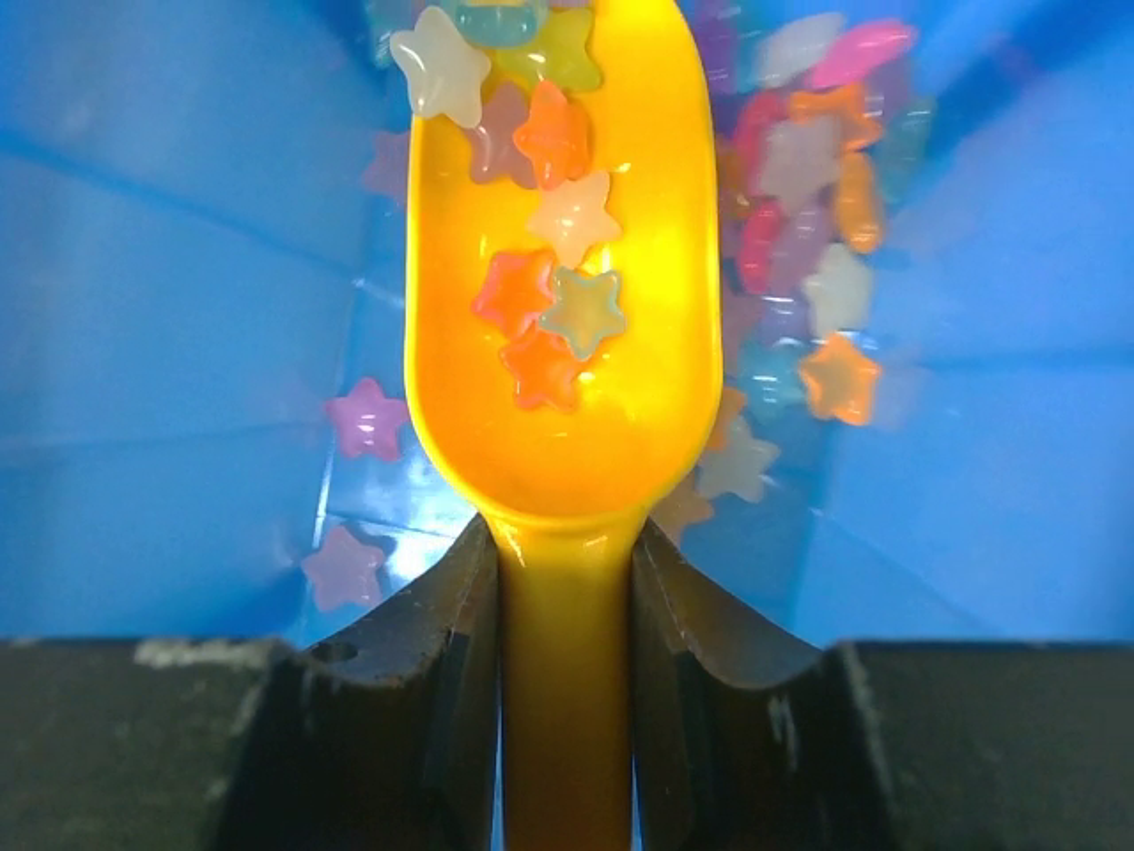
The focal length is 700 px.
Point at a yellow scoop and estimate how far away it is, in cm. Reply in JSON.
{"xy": [564, 486], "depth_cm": 11.3}
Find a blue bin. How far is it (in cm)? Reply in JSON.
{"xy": [202, 284], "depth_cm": 12.6}
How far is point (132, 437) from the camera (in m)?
0.117
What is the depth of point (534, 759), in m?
0.112
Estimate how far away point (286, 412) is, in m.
0.158
